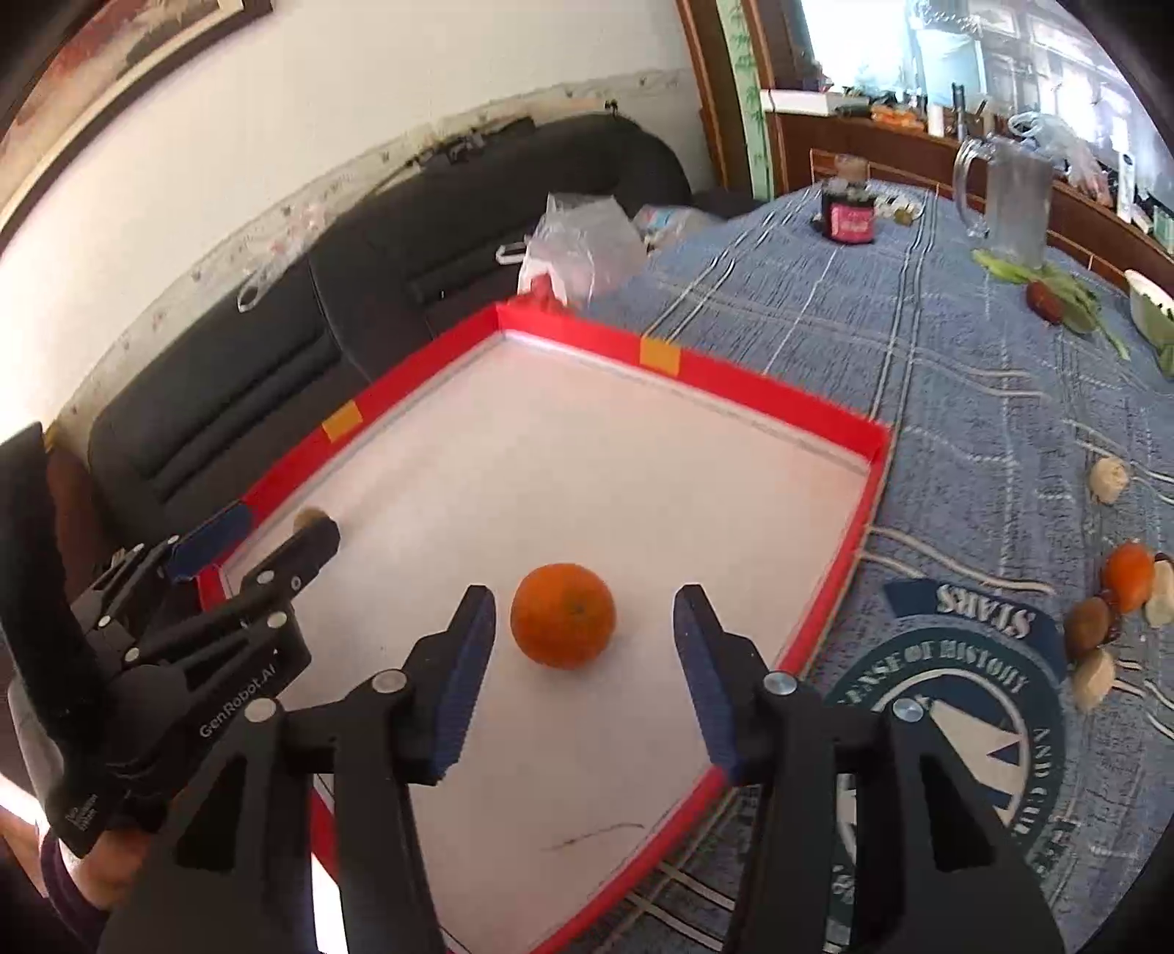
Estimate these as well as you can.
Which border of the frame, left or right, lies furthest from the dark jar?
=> Left.
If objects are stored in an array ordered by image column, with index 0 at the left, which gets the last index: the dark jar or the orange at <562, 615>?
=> The dark jar.
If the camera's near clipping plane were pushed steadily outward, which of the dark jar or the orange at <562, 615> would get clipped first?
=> The orange.
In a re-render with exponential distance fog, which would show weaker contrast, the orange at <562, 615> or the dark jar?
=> The dark jar.
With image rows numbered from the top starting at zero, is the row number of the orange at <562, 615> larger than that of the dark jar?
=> Yes.
